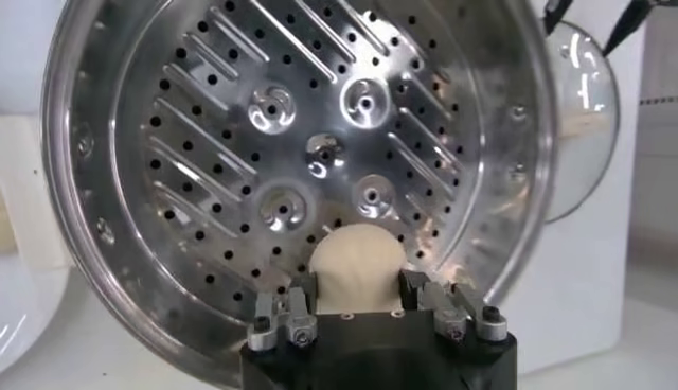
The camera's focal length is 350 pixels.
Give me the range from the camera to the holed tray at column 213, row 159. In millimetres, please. ~248 millimetres
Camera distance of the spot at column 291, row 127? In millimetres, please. ~260 millimetres
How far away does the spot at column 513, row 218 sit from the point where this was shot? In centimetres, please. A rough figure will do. ~26 centimetres
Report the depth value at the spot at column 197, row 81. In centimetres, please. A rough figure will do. ~23 centimetres
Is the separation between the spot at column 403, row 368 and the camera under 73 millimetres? no
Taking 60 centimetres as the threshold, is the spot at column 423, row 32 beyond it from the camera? no
